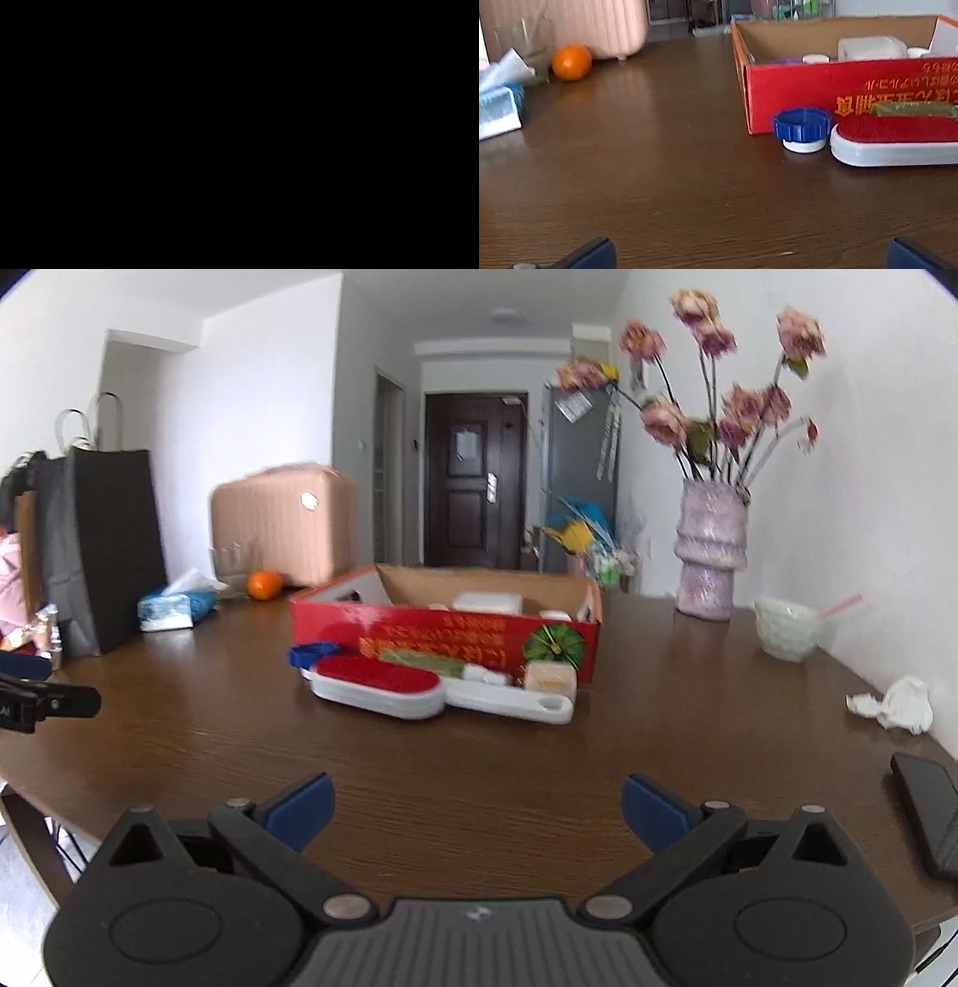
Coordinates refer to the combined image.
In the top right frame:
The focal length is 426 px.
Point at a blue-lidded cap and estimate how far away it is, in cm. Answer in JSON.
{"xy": [803, 128], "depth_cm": 36.7}
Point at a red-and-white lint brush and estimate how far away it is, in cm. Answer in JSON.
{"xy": [904, 141], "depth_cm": 34.0}
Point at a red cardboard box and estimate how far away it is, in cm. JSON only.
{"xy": [869, 90], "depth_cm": 40.9}
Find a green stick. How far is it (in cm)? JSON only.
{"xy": [915, 109], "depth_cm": 39.3}
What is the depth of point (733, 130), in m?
0.44
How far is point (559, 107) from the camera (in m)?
0.53
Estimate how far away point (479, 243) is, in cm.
28.0
